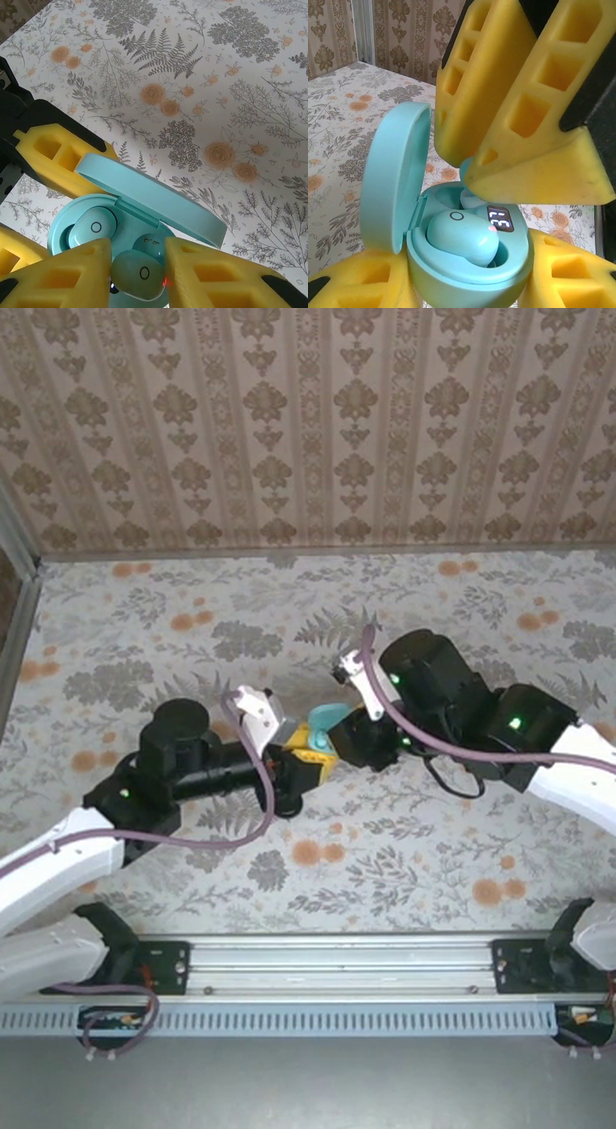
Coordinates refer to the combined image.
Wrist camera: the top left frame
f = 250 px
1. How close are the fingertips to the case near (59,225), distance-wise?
3.4 cm.
